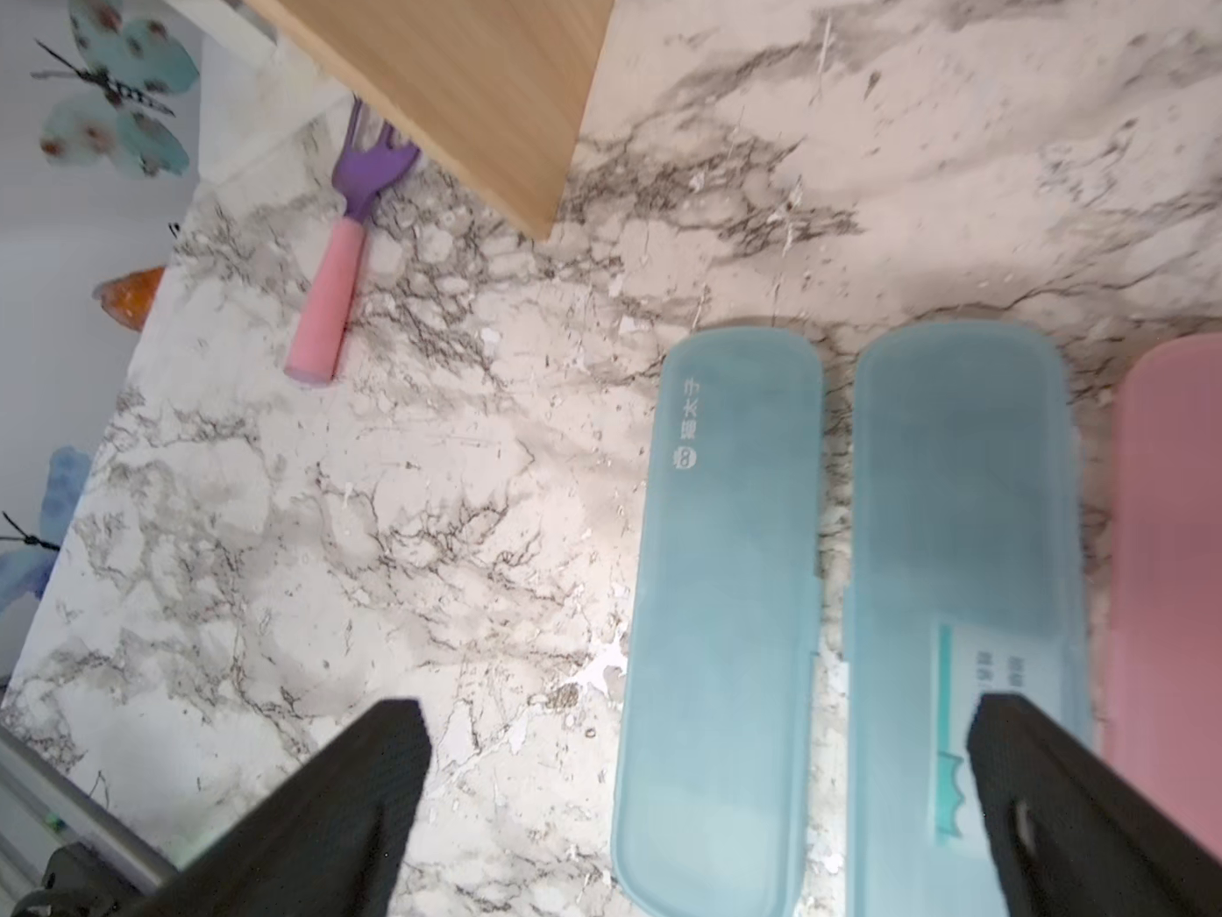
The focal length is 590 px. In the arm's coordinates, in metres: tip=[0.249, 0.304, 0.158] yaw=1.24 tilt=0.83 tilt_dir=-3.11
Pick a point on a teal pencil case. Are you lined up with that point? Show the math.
Teal pencil case: pixel (708, 805)
Going straight down, the gripper lands at: (825, 653)
Gap right in the image ~ -0.049 m
Gap up in the image ~ -0.055 m
Image right, in the arm's axes = (cos(yaw), sin(yaw)) = (cos(1.24), sin(1.24)) = (0.325, 0.946)
Image up, in the arm's axes = (-sin(yaw), cos(yaw)) = (-0.946, 0.325)
Move = gap right * image right + gap up * image up = -0.049 * (0.325, 0.946) + (-0.055) * (-0.946, 0.325) = (0.036, -0.064) m
Target = tip + move = (0.249, 0.304) + (0.036, -0.064) = (0.285, 0.240) m
Distance to move = sqrt(0.036**2 + (-0.064)**2) = 0.073 m
Lined up (within 0.02 m)? 0.073 >= 0.02, so no
